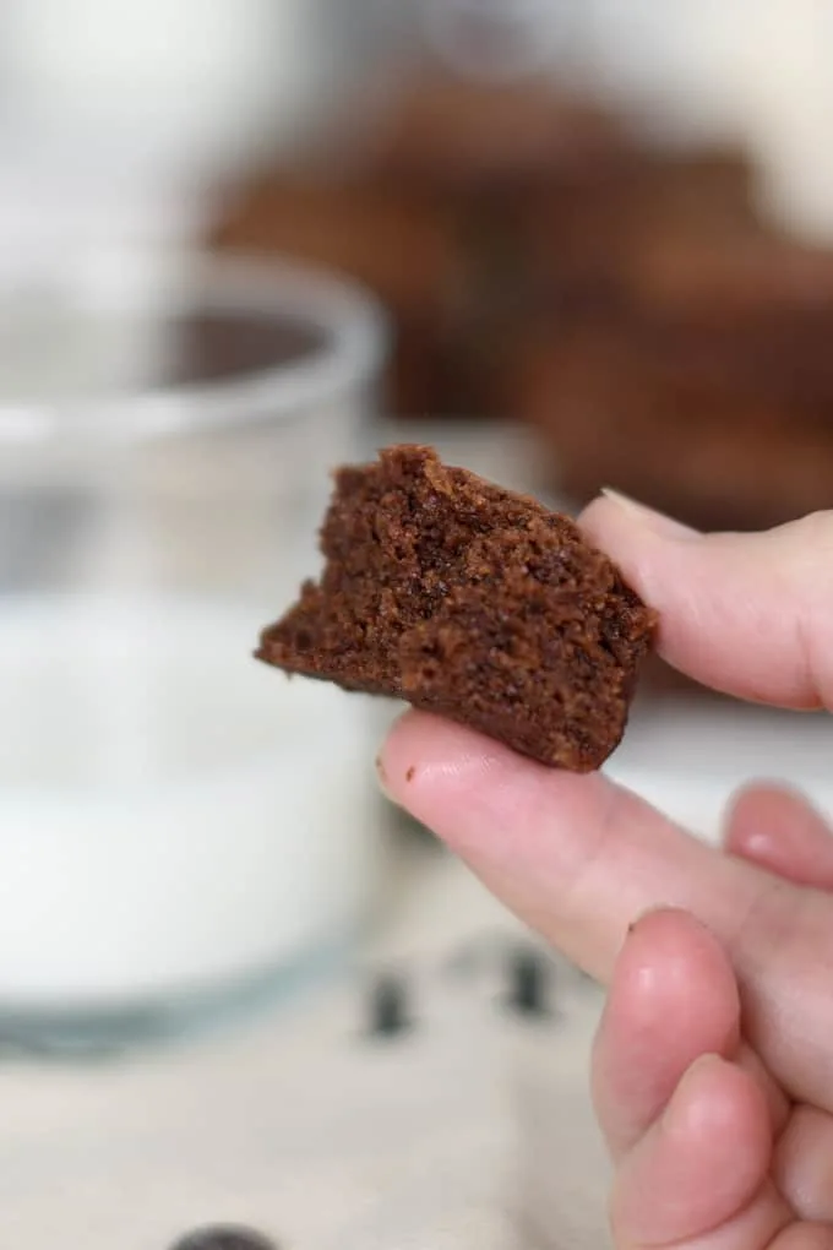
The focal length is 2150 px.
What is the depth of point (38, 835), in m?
0.261
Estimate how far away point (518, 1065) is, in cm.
25.8
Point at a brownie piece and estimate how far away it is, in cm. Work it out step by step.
Position in the image: (469, 612)
Opposite edges: (324, 541), (631, 690)
Size in pixels = sqrt((631 - 324)^2 + (690 - 541)^2) = 341 px
Real size ≈ 3.3 cm
Distance from the camera = focal length * real size / size in pixels = 2150 * 3.3 / 341 = 20.8 cm
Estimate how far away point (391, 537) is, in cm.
21.1
